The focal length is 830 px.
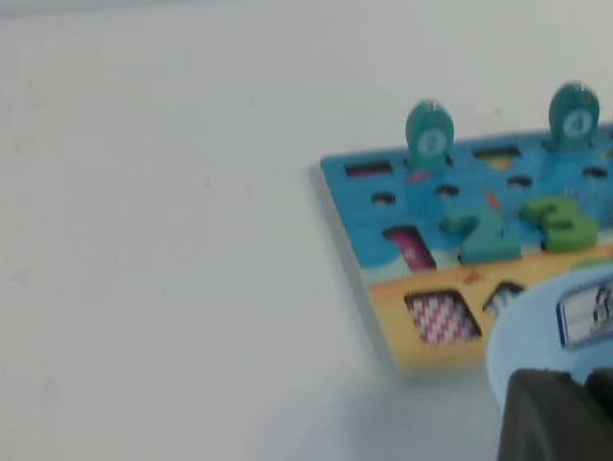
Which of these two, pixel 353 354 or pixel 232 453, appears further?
pixel 353 354

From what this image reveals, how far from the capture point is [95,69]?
1.929 ft

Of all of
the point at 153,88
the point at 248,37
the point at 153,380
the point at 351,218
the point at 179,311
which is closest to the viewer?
the point at 153,380

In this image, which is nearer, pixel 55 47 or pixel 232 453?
pixel 232 453

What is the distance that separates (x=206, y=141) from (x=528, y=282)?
214mm

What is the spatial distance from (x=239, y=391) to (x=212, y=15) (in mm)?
428

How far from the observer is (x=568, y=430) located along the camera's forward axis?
94 mm

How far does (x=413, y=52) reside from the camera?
58.4 cm

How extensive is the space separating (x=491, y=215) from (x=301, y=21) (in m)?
0.314

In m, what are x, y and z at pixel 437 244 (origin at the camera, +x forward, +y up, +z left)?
(0.381, -0.006, -0.059)

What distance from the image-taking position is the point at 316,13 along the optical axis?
2.167ft

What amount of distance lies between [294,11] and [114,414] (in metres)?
0.437

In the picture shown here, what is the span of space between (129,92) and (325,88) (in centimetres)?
12.9

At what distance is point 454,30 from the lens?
0.614 metres

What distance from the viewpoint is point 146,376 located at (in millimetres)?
324

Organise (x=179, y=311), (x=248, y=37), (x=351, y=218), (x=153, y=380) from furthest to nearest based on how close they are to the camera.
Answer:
(x=248, y=37) → (x=351, y=218) → (x=179, y=311) → (x=153, y=380)

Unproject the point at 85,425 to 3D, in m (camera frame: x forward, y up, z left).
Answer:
(0.303, -0.072, 0.081)

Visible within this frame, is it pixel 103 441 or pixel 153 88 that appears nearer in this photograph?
pixel 103 441

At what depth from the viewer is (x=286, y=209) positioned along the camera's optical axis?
42.2 cm

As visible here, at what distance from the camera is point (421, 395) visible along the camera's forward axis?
31.1 cm

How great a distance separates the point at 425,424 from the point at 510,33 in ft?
1.253

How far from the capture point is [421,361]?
0.318 meters

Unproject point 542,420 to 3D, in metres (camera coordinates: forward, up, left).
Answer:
(0.098, -0.022, -0.027)
